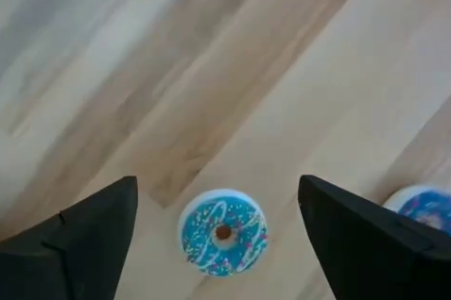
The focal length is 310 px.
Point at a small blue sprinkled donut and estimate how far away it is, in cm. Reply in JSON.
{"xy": [221, 223], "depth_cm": 16.1}
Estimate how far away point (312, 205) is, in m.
0.096
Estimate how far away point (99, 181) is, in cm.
17.2
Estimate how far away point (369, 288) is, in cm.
7.1
